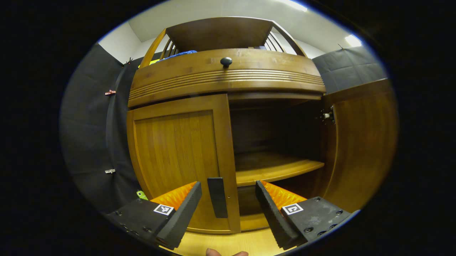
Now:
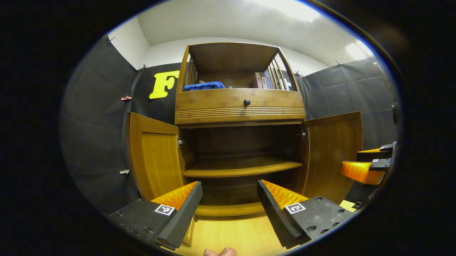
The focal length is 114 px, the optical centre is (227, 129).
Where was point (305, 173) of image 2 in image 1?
[328, 177]
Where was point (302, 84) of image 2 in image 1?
hidden
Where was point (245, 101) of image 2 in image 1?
[223, 60]
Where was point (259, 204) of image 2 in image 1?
[258, 218]
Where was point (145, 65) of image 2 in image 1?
[131, 58]
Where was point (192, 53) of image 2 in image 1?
[171, 34]
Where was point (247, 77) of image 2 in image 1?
hidden
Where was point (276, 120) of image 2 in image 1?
[281, 91]
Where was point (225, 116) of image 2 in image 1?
[191, 86]
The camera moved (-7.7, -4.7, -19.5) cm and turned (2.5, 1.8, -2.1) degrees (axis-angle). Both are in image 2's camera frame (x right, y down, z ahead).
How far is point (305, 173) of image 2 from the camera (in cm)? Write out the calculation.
Match in image 1: (328, 177)
Lens distortion: too large to triangulate
Depth by eye ≈ 39.1 cm
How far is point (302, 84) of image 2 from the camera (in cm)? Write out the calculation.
Match in image 1: hidden, so can't triangulate
Depth by eye ≈ 112.4 cm
